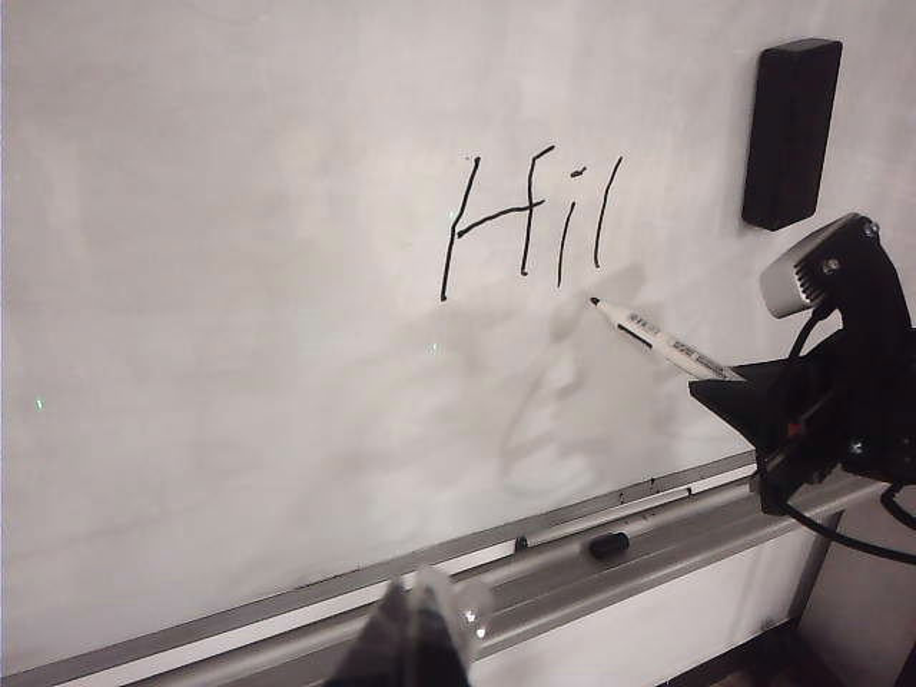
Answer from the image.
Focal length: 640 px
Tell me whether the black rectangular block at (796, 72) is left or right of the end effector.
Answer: right
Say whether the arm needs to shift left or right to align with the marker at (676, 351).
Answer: right
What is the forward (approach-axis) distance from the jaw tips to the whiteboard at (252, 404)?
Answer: ~6.0 in
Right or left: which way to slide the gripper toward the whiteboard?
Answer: left
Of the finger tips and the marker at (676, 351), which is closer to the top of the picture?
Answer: the marker at (676, 351)
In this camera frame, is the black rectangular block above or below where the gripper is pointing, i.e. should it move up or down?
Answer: up
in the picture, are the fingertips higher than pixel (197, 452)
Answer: no
